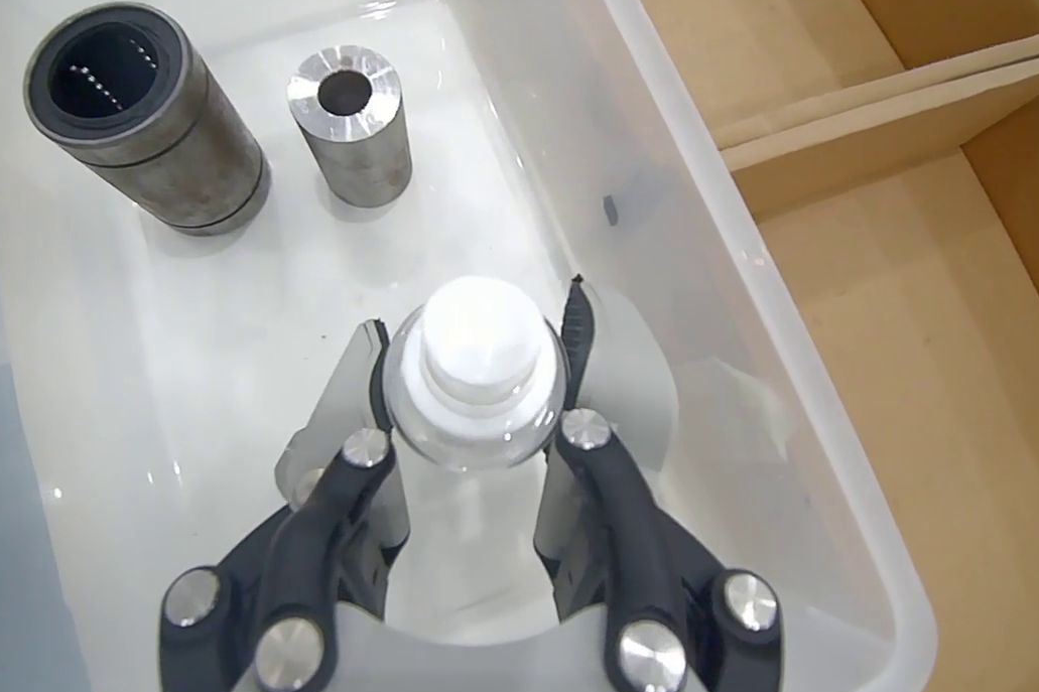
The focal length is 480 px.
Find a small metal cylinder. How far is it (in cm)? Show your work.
Position in the image: (346, 95)
Edges: (322, 51), (396, 196)
Span in pixels = sqrt((396 - 322)**2 + (196 - 51)**2) = 163 px
True span ~ 5.9 cm
Depth = focal length * true span / span in pixels = 480 * 5.9 / 163 = 17.4 cm
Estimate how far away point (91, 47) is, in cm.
14.8
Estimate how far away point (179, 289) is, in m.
0.198
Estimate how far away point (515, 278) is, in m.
0.207
